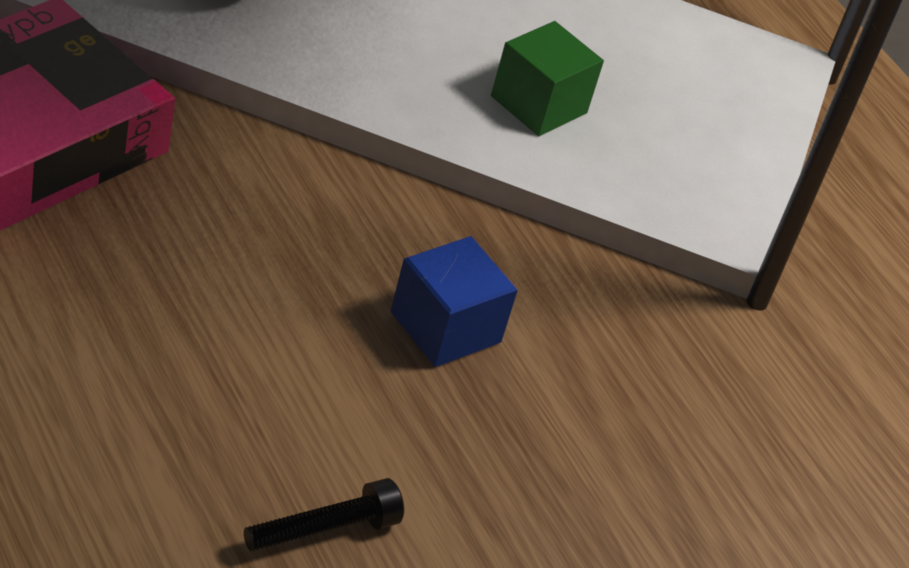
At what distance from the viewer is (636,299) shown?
0.743m

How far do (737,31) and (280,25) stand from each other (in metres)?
0.198

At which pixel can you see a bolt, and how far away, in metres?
[369, 506], 0.636 metres

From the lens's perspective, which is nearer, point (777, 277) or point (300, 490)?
point (300, 490)

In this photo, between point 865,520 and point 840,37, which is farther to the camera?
point 840,37

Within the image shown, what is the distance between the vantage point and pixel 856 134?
83.9cm

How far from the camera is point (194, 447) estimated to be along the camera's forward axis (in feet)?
2.141

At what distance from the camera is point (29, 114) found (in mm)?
707

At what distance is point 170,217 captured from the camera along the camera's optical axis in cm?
72.5

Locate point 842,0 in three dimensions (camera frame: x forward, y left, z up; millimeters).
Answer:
(2502, -484, 354)

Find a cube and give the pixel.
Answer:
(453,300)

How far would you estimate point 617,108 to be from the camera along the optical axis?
800 millimetres

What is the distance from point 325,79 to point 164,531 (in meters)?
0.221

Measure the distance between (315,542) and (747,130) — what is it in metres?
0.276

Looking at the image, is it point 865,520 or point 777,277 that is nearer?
point 865,520

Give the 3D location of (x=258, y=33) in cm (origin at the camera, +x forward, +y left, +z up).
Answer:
(78.9, 7.7, 9.9)

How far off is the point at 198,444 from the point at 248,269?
0.276 ft

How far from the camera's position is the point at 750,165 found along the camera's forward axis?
2.595 feet

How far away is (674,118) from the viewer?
0.802 m
